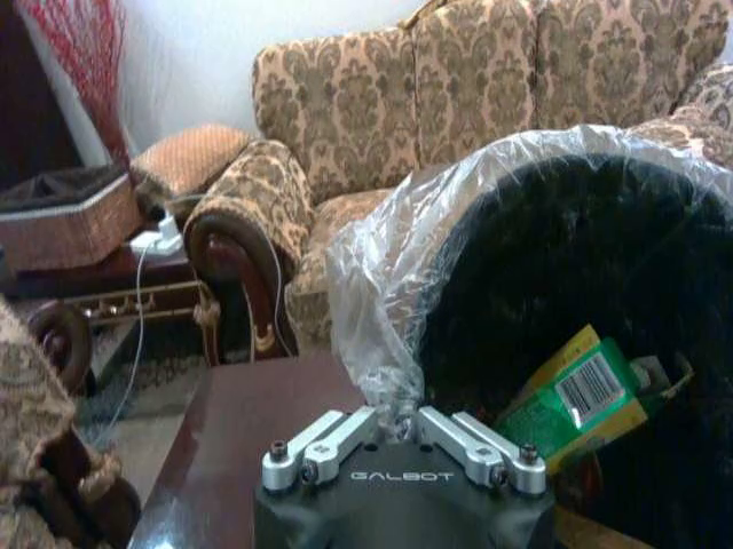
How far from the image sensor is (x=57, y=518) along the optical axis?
941 millimetres

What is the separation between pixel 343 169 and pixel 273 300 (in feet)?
2.063

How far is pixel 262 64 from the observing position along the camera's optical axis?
1687mm

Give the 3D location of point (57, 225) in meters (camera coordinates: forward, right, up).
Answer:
(1.435, -1.223, 0.150)

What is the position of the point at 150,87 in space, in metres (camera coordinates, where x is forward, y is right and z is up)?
(2.032, -1.218, 0.784)

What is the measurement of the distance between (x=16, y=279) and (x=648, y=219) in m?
2.130

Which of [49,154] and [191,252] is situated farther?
[49,154]

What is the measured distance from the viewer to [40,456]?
0.897 meters

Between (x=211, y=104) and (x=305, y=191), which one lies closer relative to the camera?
(x=305, y=191)

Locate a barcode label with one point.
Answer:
(583, 395)

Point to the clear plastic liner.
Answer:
[389,276]

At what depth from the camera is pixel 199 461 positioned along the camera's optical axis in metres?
0.769

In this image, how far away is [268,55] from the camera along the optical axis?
5.534ft

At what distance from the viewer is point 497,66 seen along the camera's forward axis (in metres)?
1.652

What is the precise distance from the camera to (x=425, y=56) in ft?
5.485

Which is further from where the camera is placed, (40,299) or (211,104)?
(211,104)

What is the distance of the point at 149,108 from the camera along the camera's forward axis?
2.074 m

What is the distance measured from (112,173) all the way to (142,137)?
2.052 feet

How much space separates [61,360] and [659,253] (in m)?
1.316
